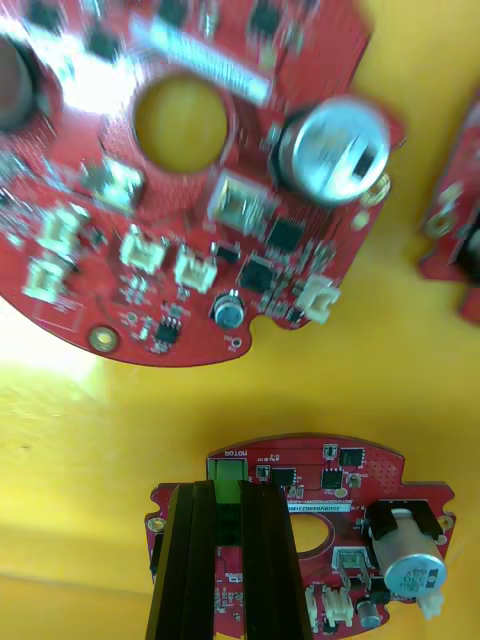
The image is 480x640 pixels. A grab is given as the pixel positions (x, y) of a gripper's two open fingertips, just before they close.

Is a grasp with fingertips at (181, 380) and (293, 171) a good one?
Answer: No

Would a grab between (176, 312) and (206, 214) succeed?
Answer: Yes

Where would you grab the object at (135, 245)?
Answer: [[148, 317], [196, 192]]

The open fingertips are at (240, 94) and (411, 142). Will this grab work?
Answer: Yes

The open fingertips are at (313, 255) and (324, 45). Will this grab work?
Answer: Yes

